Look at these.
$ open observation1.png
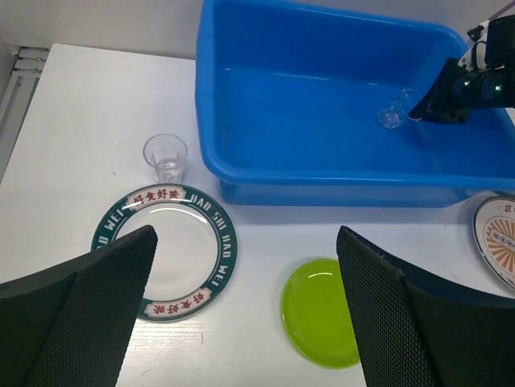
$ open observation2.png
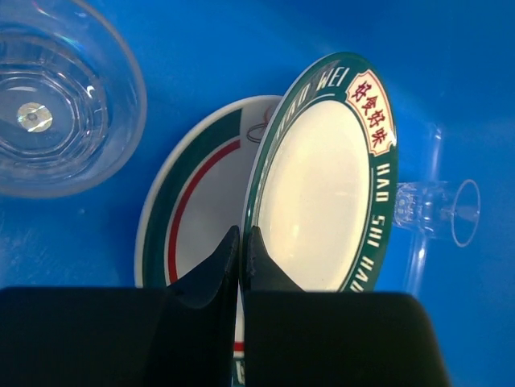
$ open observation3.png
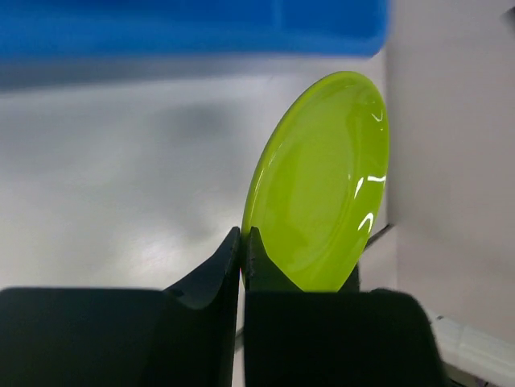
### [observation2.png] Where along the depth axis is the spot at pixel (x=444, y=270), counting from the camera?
37.2 centimeters

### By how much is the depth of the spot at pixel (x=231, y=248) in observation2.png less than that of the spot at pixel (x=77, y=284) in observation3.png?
18.5 centimeters

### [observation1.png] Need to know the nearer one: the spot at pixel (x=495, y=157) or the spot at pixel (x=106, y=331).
the spot at pixel (x=106, y=331)

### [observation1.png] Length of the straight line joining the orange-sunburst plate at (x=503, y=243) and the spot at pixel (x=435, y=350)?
66.8 centimeters

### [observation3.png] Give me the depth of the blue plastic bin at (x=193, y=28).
19.3 centimeters

